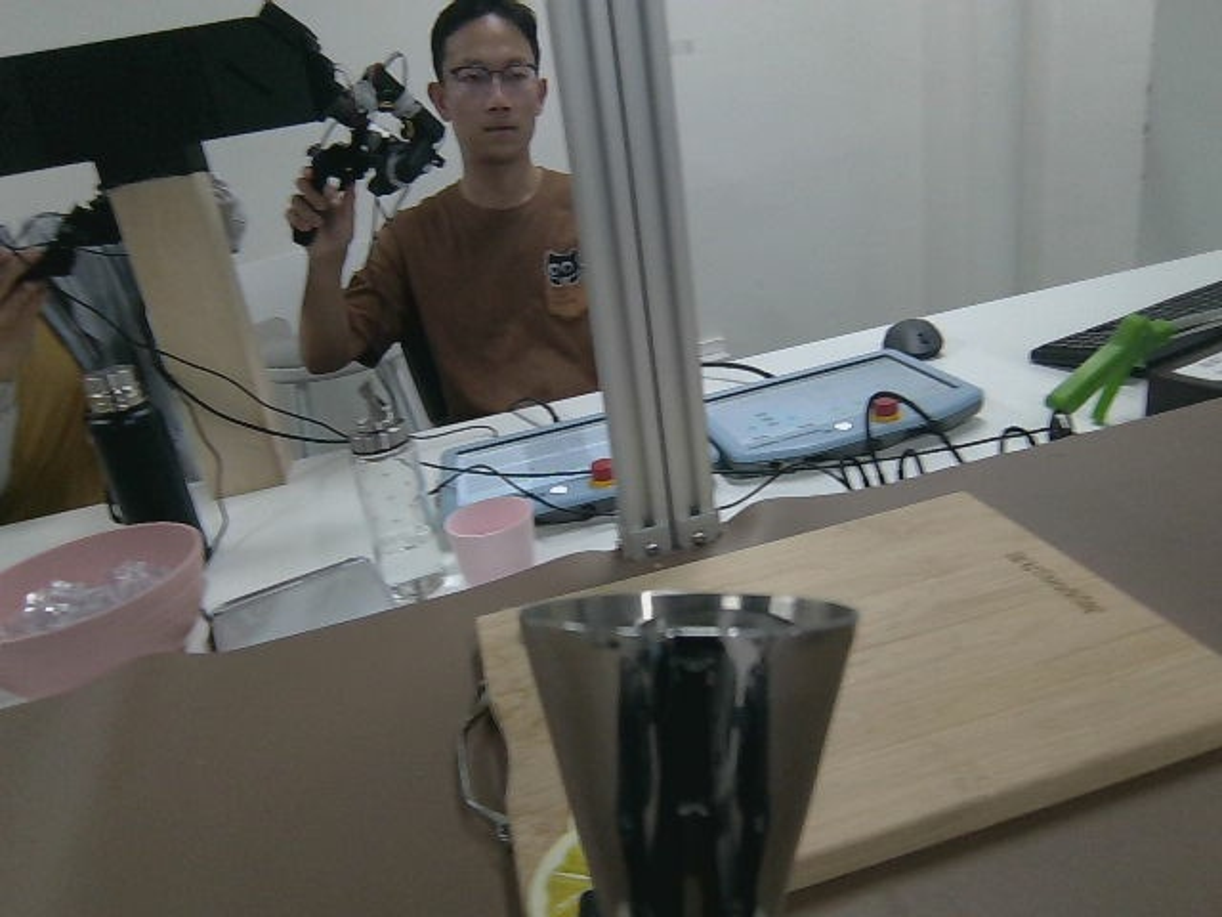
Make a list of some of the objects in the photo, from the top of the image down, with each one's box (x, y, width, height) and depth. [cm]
1. green plastic tool: [1046, 313, 136, 111], 87.0 cm
2. black computer mouse: [882, 319, 61, 40], 121.7 cm
3. black bottle: [84, 365, 118, 170], 88.9 cm
4. clear glass bottle: [349, 384, 96, 218], 77.7 cm
5. wooden cutting board: [477, 495, 745, 399], 41.6 cm
6. pink plastic cup: [445, 497, 90, 89], 73.3 cm
7. pink bowl: [0, 522, 204, 177], 71.3 cm

